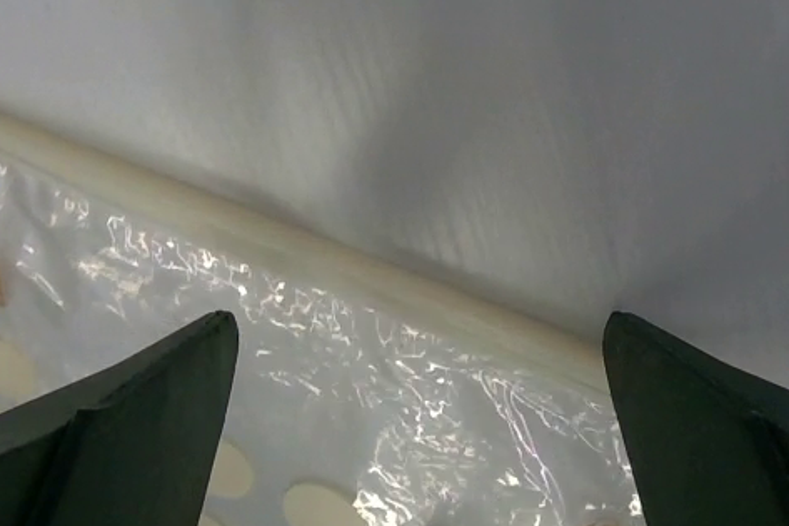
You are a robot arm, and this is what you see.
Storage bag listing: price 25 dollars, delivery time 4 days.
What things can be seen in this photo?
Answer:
Two dark gripper fingers, a shiny clear plastic sheet or bag with pale round spots, a cream-coloured strip, and a plain grey surface.
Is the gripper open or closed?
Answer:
It is open.
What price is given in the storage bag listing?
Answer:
The listed price is 25 dollars.
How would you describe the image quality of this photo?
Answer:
The image is rather soft and dim, with bright glare in places.
depth of the point at (269, 234)
No need to be exact.
Answer:
16 centimetres
left or right of the gripper, the point at (269, 234)?
Answer:
left
